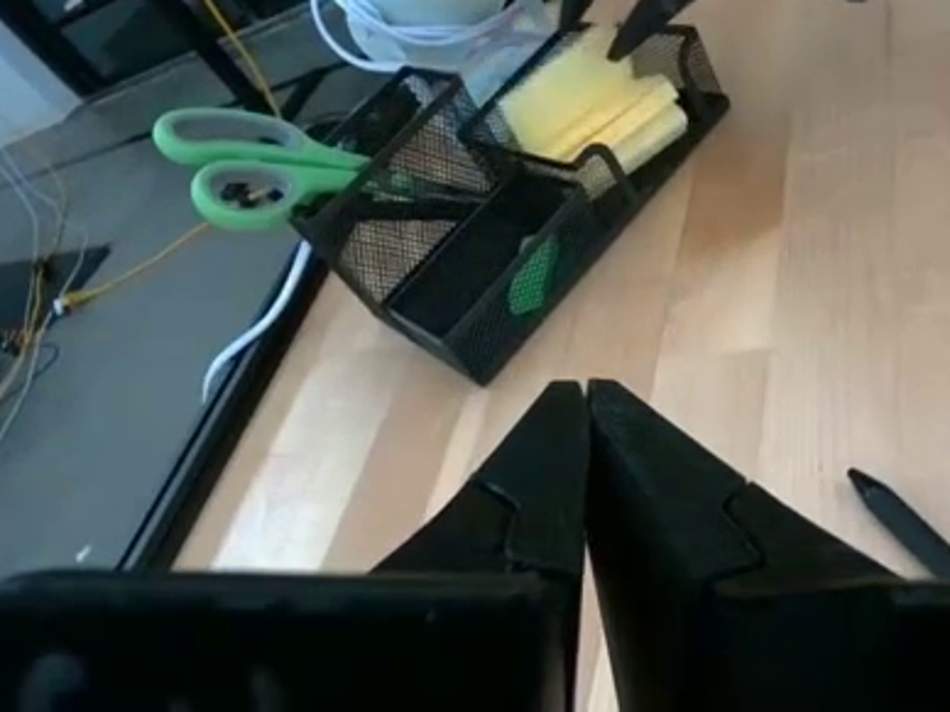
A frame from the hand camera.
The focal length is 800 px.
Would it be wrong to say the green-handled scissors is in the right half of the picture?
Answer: yes
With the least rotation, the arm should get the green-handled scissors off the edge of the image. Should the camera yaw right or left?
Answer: right
